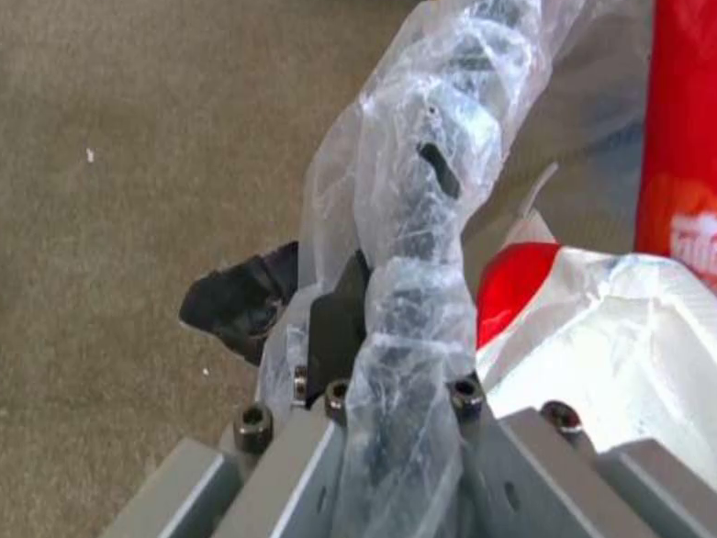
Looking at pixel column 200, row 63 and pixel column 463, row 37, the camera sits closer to pixel column 463, row 37.
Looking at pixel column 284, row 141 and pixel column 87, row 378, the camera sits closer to pixel column 87, row 378.
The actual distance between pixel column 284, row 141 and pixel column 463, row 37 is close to 0.48 meters.
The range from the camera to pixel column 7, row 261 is 0.40 meters.
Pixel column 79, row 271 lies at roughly 0.41 meters from the camera.
